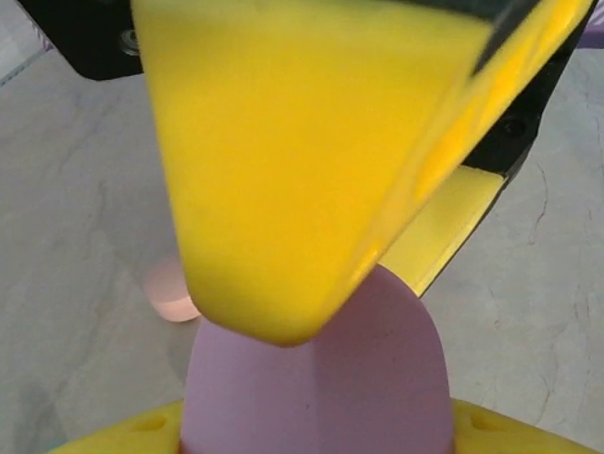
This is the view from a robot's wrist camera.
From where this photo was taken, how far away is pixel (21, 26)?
approximately 26.0 inches
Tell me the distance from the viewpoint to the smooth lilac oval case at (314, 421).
approximately 2.7 inches
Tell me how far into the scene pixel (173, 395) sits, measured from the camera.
approximately 10.7 inches
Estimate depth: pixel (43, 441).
approximately 10.3 inches
